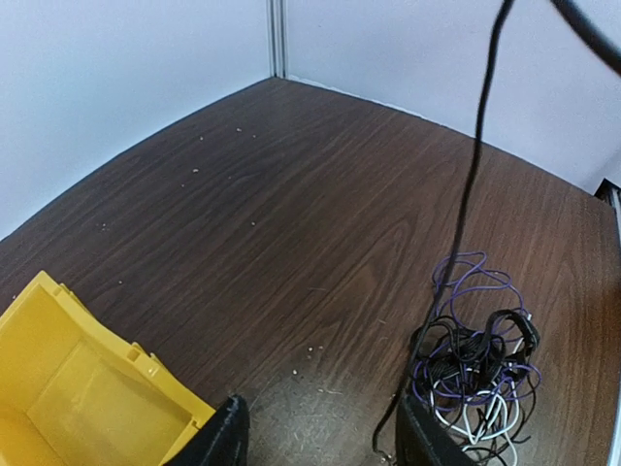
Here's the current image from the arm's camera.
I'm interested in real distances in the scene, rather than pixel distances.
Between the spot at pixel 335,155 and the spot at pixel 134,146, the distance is 32.5 centimetres.
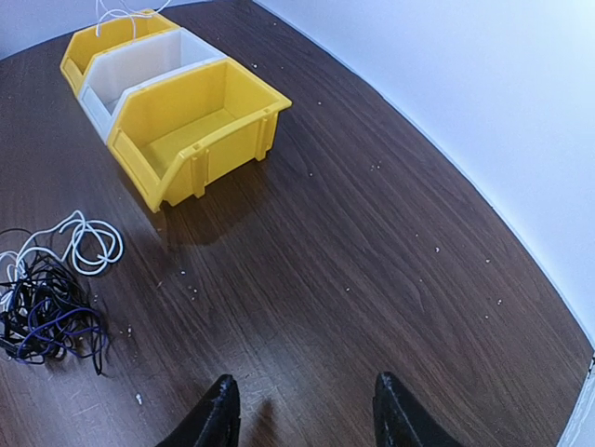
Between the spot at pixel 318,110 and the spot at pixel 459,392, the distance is 42.0 centimetres.
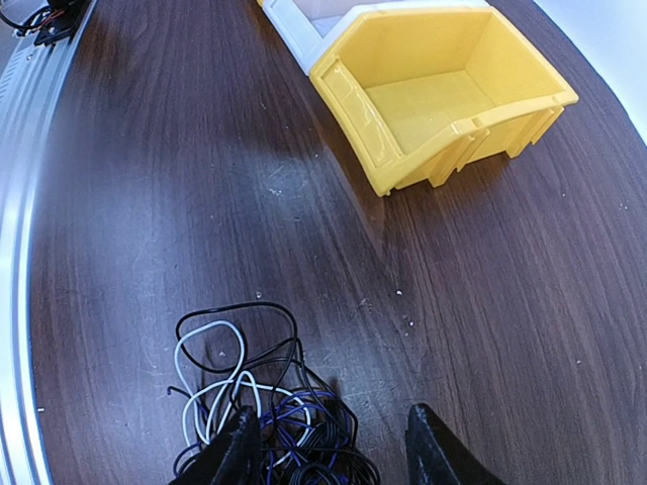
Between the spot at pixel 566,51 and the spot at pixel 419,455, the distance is 55.2 centimetres.
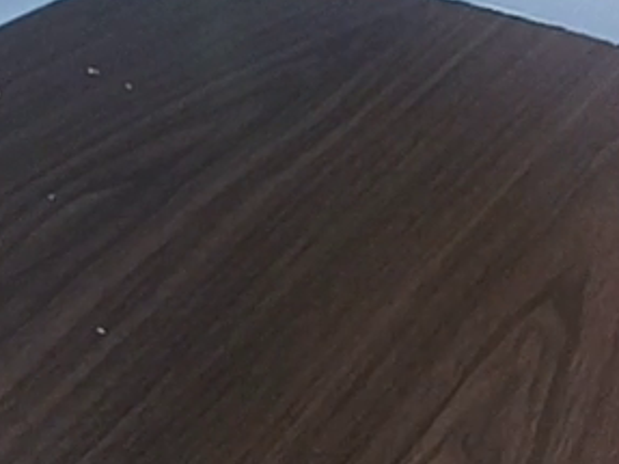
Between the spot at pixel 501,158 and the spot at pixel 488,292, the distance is 9.2 centimetres.
